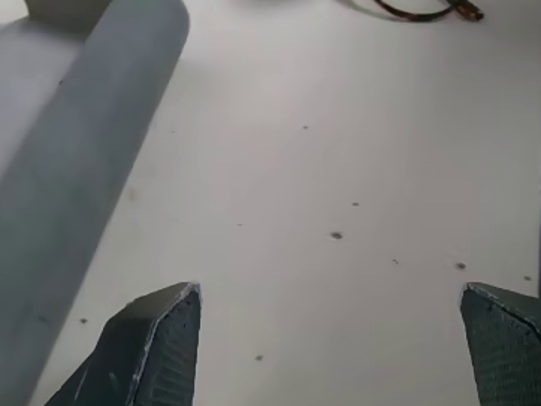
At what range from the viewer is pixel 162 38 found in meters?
0.185

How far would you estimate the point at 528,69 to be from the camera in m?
0.222

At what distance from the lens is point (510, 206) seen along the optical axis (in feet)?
0.590

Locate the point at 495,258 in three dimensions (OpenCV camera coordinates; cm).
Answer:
(6.5, 1.6, 16.7)

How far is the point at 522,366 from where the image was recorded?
77 millimetres

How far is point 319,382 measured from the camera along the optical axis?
0.139 meters

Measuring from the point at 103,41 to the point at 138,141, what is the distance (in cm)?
2.9

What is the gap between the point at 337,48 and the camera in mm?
223

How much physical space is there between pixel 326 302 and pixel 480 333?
0.209ft

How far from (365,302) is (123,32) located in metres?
0.103

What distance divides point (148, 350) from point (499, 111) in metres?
0.171

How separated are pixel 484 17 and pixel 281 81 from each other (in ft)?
0.308

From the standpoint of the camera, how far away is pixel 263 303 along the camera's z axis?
15.3 cm

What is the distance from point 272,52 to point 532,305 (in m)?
0.157

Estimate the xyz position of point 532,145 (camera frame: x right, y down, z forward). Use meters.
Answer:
(0.088, -0.019, 0.197)

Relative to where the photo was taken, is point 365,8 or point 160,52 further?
point 365,8

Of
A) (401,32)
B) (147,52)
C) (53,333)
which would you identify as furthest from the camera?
(401,32)

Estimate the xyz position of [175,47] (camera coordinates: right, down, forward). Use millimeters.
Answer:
(-30, -49, 191)

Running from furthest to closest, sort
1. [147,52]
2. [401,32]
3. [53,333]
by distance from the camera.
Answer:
[401,32] → [147,52] → [53,333]

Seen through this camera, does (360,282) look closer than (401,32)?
Yes

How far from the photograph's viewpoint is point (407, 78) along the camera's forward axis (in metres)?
0.214

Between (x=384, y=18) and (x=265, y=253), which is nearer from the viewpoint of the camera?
(x=265, y=253)

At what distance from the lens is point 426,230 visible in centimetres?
17.2
